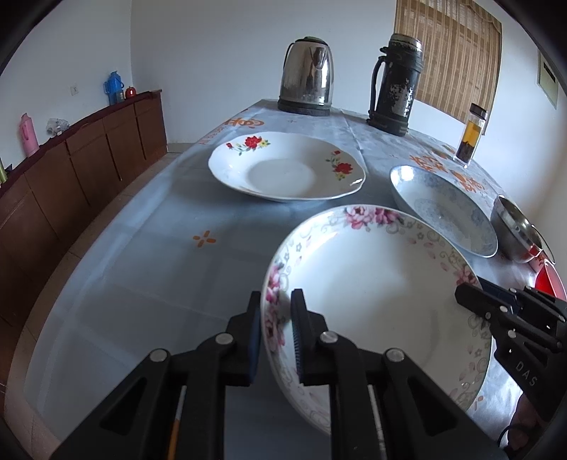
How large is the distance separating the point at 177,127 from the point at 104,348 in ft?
7.979

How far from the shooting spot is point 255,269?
15.9 cm

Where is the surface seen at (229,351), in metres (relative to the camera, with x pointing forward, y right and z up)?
(0.071, -0.017, -0.040)

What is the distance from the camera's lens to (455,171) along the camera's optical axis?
0.392 meters

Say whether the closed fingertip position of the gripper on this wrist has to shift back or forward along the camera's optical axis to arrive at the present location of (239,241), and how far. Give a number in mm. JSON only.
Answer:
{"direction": "forward", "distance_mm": 47}

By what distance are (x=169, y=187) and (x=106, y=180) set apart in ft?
5.907

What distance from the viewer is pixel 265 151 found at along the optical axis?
10.99 inches

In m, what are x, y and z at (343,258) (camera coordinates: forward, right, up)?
(0.160, 0.051, -0.013)

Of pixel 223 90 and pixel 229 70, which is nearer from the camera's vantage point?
pixel 229 70

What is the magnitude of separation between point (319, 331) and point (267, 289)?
0.039 m

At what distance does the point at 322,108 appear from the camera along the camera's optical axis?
1.701 ft

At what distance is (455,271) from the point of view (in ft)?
0.445

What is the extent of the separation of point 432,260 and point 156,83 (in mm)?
2578

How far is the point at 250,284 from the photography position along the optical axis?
0.494 feet

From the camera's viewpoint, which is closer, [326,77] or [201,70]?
[326,77]

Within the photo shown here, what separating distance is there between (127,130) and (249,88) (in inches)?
45.53

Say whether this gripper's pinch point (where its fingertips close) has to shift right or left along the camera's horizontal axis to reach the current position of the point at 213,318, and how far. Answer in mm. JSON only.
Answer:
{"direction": "left", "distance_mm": 41}

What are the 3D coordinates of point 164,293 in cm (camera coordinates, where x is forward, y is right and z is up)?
(13.8, -8.1, -3.7)

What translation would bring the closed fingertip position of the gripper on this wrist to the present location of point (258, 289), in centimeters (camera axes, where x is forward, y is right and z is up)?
(1.7, -1.2, 0.1)

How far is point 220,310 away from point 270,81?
6.343 feet

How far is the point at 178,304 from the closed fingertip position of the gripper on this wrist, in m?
0.068

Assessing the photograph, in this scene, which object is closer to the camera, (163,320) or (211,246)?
(163,320)

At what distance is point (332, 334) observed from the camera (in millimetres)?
79

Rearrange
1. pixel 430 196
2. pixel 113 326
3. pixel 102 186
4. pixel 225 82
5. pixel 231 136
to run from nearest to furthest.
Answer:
pixel 113 326, pixel 430 196, pixel 231 136, pixel 102 186, pixel 225 82

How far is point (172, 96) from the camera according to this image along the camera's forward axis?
1.654 metres

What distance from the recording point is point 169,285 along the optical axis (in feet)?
0.469

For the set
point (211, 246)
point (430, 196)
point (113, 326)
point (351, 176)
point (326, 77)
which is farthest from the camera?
point (326, 77)
